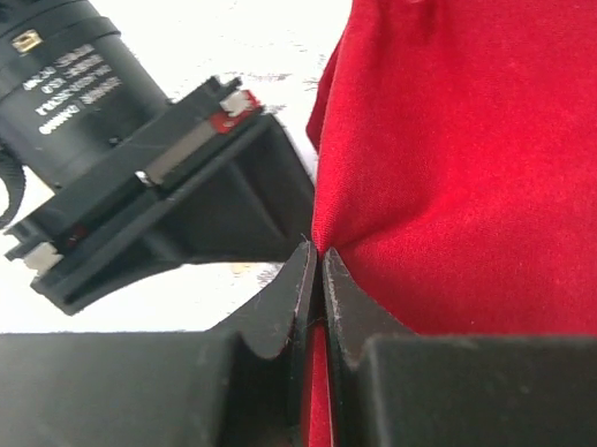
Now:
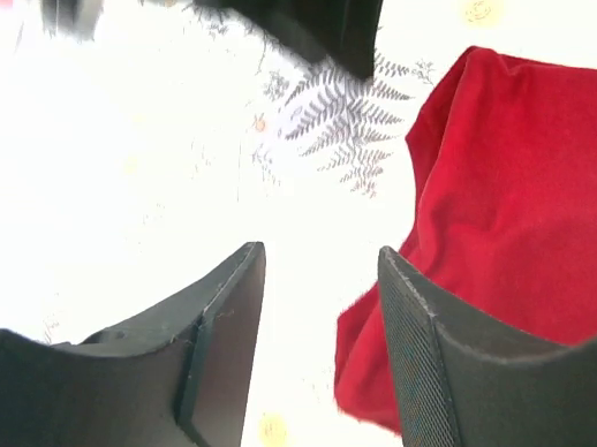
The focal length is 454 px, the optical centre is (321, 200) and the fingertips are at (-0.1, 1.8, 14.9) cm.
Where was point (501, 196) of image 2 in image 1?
[432, 180]
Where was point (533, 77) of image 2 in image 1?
out of view
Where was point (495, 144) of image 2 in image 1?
[409, 104]
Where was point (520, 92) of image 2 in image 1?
[434, 24]
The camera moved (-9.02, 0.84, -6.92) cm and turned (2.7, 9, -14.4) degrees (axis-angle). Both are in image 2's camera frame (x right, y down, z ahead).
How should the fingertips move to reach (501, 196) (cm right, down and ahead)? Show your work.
Match in image 1: (432, 180)
Lens distortion: small
With the camera's turn undone = (432, 180) rotated by (-2.7, -9, 14.4) degrees = (358, 220)
Shift in x = 358 - 501 = -143 px
Pixels from centre = 358 - 321 = 37 px
Depth = (focal length * move right - pixels from centre * move ahead) / shift = (454 * (-9.02) - 37 * (-6.92)) / (-143) = (-4095.08 - (-256.04)) / (-143) = -3839.04 / (-143) = 26.8 cm
Right of the camera = (x - centre x) * depth / focal length = (501 - 321) * 26.8 / 454 = 10.6 cm
Down from the camera = (y - centre y) * depth / focal length = (196 - 200) * 26.8 / 454 = -0.2 cm
Offset = (right, down, depth) - fingertips = (10.6, -0.2, 26.8) - (-0.1, 1.8, 14.9) = (10.7, -2.0, 11.9) cm
If I closed now, would that point be between the fingertips? no
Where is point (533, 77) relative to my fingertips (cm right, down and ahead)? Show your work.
Match in image 1: out of view, so can't triangulate
Depth by eye: about 28.6 cm
Right of the camera: about 13.5 cm
Down from the camera: about -7.8 cm
Offset = (right, down, depth) - fingertips = (13.5, -7.8, 28.6) - (-0.1, 1.8, 14.9) = (13.6, -9.6, 13.7) cm
If I closed now, would that point be between the fingertips? no
